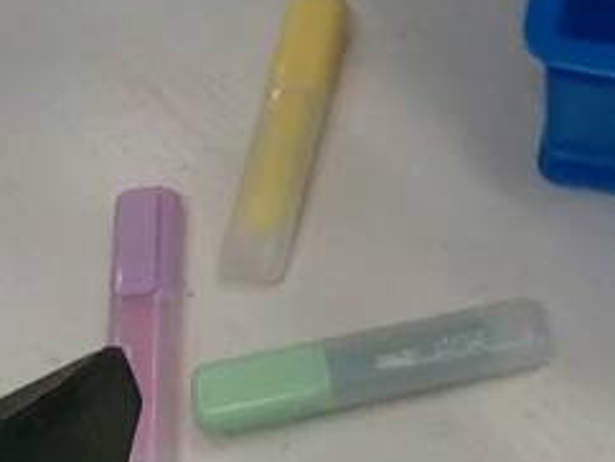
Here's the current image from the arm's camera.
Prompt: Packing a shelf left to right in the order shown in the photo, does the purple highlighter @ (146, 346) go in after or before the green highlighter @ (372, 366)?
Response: before

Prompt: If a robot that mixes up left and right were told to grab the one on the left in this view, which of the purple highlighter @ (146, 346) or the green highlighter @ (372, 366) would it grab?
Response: the green highlighter

